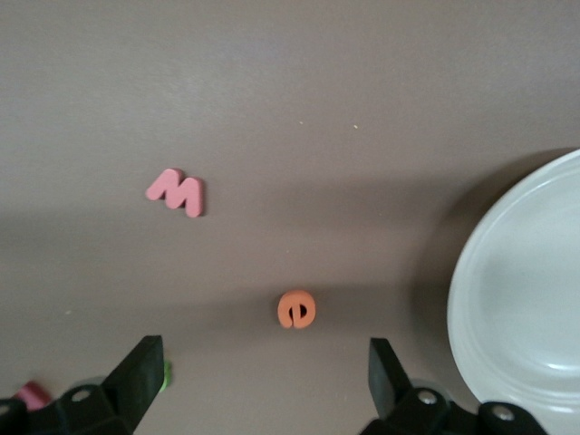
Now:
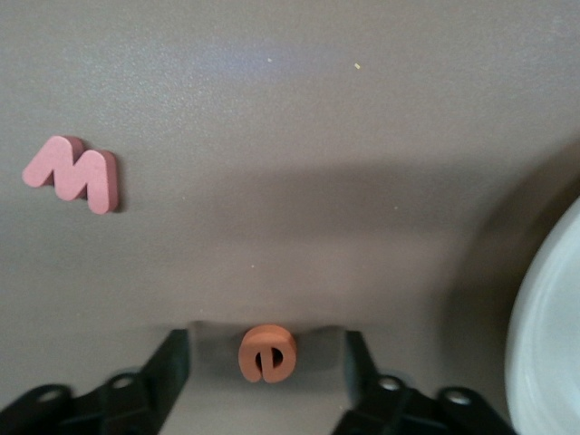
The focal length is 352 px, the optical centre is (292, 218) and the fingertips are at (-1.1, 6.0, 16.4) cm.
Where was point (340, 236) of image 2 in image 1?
[344, 231]
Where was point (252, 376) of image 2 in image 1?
[286, 323]
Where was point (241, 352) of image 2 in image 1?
[279, 307]
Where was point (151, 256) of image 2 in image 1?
[223, 245]
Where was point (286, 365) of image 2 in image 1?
[309, 316]
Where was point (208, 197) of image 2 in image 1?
[260, 206]
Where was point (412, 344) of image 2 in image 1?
[391, 304]
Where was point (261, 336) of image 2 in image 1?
[292, 297]
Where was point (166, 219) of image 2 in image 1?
[233, 221]
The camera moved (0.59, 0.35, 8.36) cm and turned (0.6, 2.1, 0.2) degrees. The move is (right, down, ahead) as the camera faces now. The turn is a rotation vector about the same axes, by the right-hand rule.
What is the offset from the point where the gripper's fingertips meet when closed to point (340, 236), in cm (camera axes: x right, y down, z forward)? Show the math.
Match in image 1: (344, 231)
Lens distortion: small
With the camera's turn undone = (344, 231) rotated by (-0.6, -2.1, -0.2) degrees = (331, 234)
Disparity in x = 331 - 340 = -9 px, too small to triangulate
Depth by eye ~ 14.8 cm
Right of the camera = (x - centre x) * depth / focal length = (340 - 292) * 14.8 / 352 = 2.0 cm
Down from the camera = (y - centre y) * depth / focal length = (236 - 218) * 14.8 / 352 = 0.8 cm
Offset = (right, down, depth) - fingertips = (2.0, 0.8, 14.8) - (-1.1, 6.0, 16.4) = (3.1, -5.2, -1.6) cm
Would closing now pinch that exact spot? no
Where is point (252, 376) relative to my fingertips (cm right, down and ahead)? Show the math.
Match in image 1: (286, 323)
Lens distortion: small
With the camera's turn undone = (286, 323) rotated by (-0.6, -2.1, -0.2) degrees = (273, 327)
Disparity in y = 327 - 376 = -49 px
Pixels from centre = 327 - 218 = 109 px
Depth = (focal length * move down - pixels from centre * move ahead) / disparity = (352 * 0.35 - 109 * 8.36) / (-49) = (123.2 - 911.24) / (-49) = -788.04 / (-49) = 16.1 cm
Right of the camera = (x - centre x) * depth / focal length = (252 - 292) * 16.1 / 352 = -1.8 cm
Down from the camera = (y - centre y) * depth / focal length = (376 - 218) * 16.1 / 352 = 7.2 cm
Offset = (right, down, depth) - fingertips = (-1.8, 7.2, 16.1) - (-1.1, 6.0, 16.4) = (-0.7, 1.2, -0.3) cm
Would closing now pinch that exact spot? maybe
